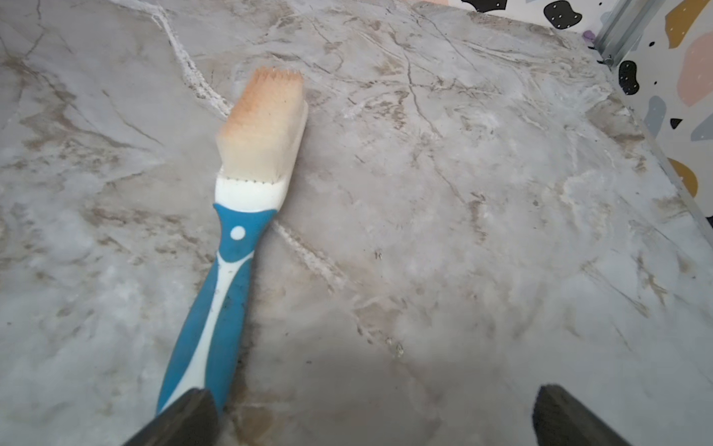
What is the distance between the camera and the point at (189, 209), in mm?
180 mm or so.
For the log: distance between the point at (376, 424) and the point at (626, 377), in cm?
About 12.4 cm apart.
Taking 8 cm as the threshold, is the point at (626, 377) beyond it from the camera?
Yes.
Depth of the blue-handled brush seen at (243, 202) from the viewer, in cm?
Somewhere near 16.5 cm.
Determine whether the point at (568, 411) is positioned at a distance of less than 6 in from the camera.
Yes.
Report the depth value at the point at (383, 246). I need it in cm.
18.1 cm.
